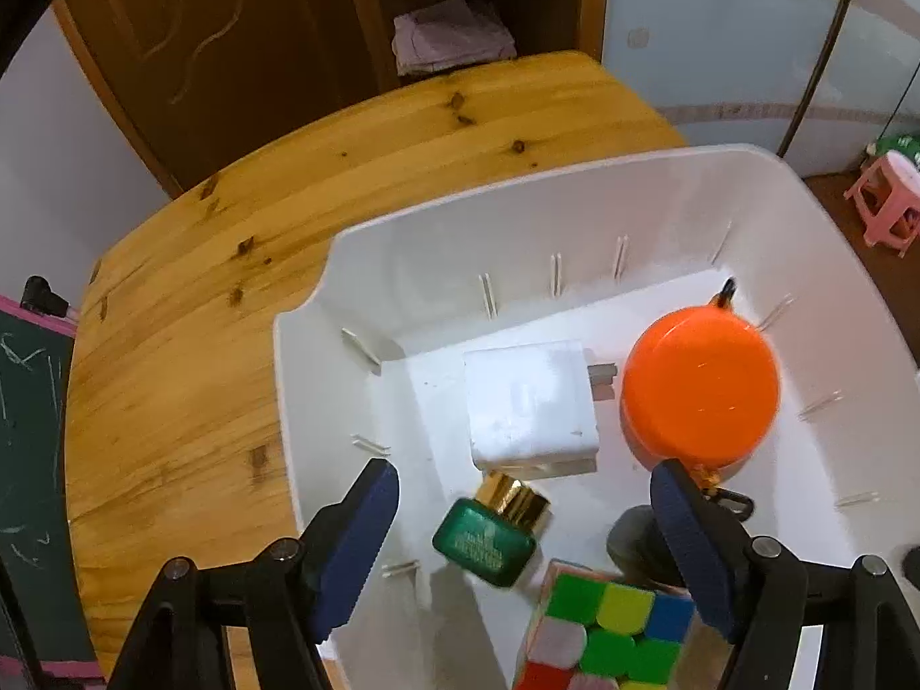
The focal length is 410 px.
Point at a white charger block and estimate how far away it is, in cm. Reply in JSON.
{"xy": [530, 403], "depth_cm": 17.4}
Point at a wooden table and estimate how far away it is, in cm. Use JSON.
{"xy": [187, 326], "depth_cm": 24.0}
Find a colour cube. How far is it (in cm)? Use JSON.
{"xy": [607, 643], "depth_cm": 11.4}
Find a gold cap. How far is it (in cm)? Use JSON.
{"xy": [513, 501], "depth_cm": 15.6}
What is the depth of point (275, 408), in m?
0.21
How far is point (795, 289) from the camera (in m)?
0.18
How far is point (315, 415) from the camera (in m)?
0.14
